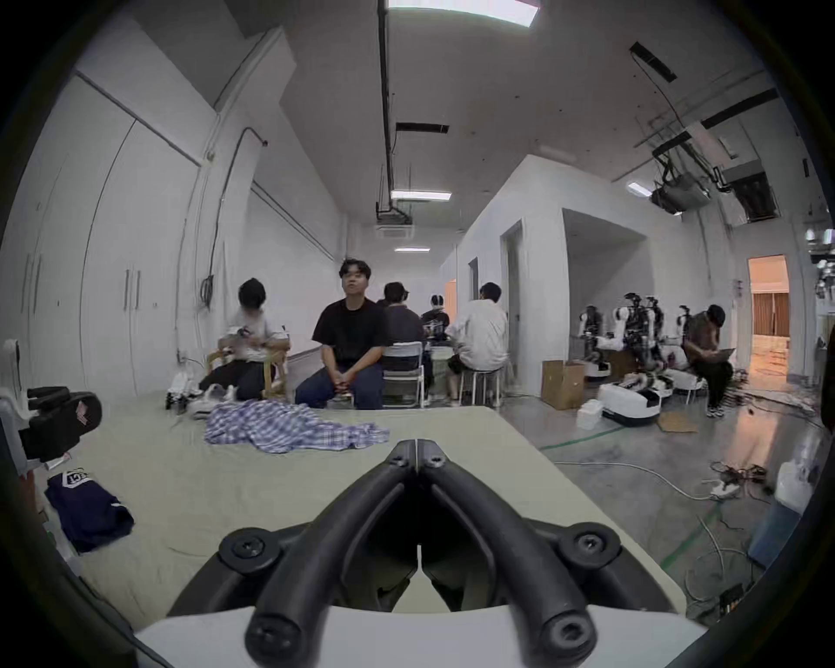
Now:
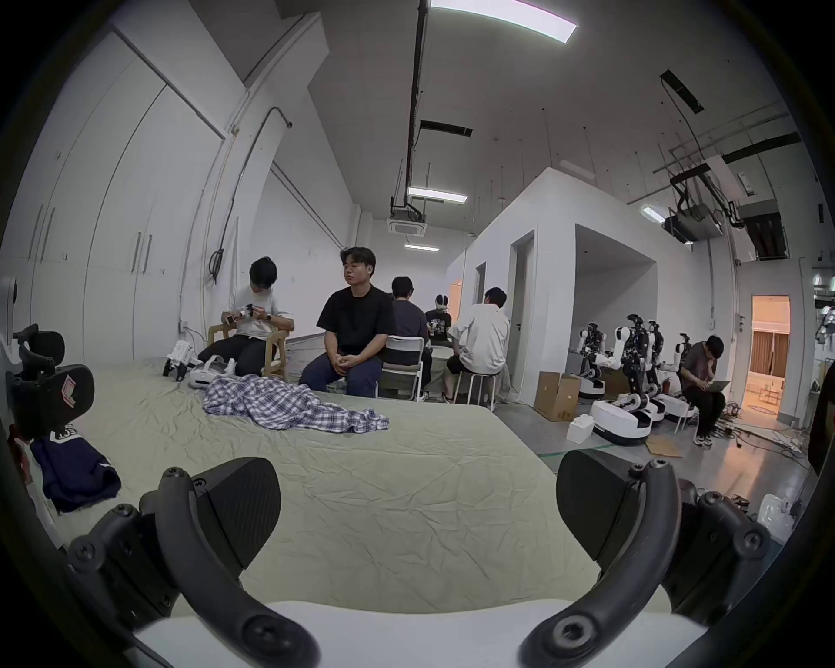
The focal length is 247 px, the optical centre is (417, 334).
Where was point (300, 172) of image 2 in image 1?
[282, 188]
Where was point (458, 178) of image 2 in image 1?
[440, 176]
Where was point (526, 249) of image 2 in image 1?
[515, 239]
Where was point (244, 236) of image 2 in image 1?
[232, 259]
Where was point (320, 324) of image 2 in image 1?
[315, 338]
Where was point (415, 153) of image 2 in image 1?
[394, 156]
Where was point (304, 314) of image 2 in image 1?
[299, 330]
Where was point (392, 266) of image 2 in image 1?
[383, 272]
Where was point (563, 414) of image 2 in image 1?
[571, 401]
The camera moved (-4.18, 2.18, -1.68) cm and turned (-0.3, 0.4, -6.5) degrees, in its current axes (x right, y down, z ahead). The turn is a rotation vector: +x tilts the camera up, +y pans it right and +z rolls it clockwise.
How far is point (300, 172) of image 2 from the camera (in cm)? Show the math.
In image 1: (282, 188)
Lens distortion: too large to triangulate
Estimated depth ≈ 414.6 cm
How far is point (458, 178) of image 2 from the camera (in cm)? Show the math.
In image 1: (440, 176)
Lens distortion: too large to triangulate
Estimated depth ≈ 640.8 cm
